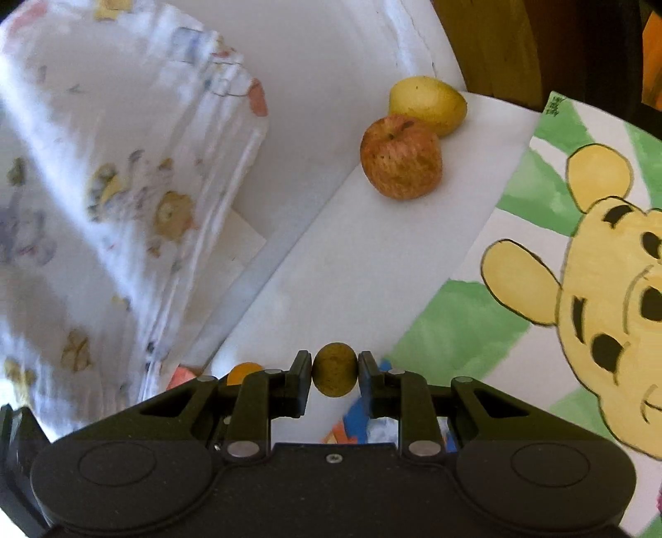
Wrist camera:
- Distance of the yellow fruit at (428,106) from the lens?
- The z-distance from the camera to the yellow fruit at (428,106) is 8.3 in.
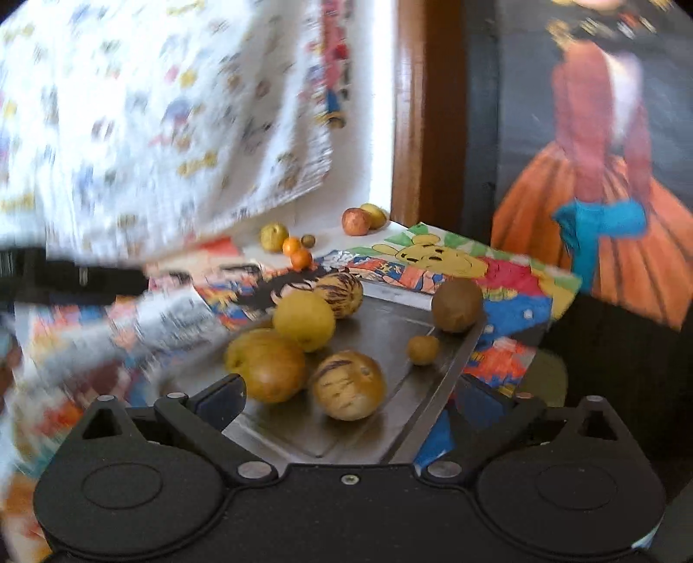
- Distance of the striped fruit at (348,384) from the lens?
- The z-distance from the camera to the striped fruit at (348,384) is 7.8 in.
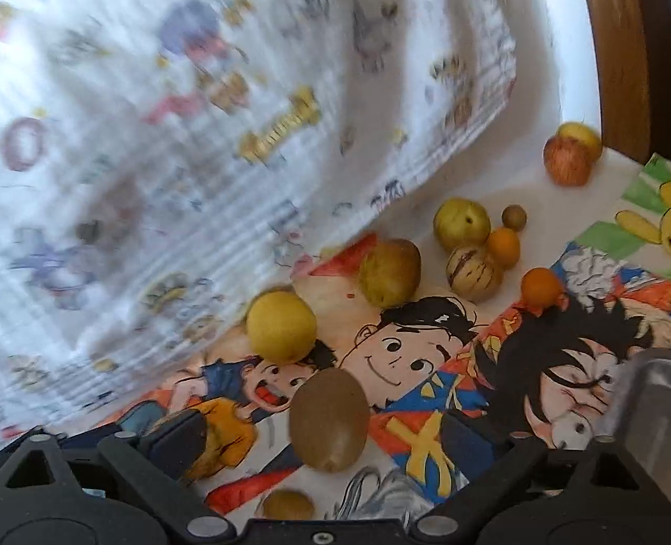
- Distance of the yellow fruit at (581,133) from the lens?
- The z-distance from the camera to the yellow fruit at (581,133) is 16.2 in.
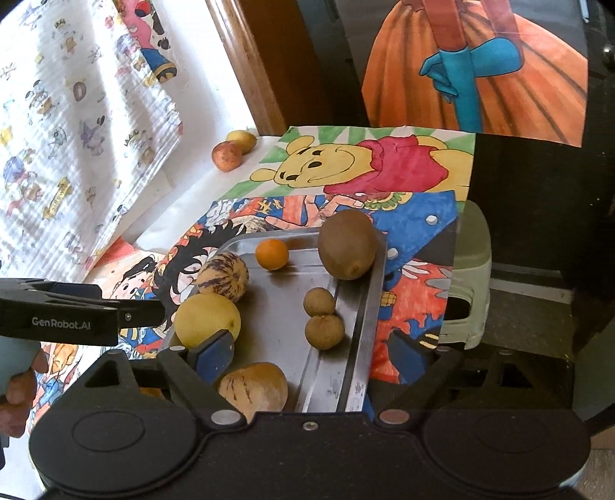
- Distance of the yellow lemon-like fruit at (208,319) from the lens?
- The z-distance from the camera to the yellow lemon-like fruit at (208,319) is 8.8 in.
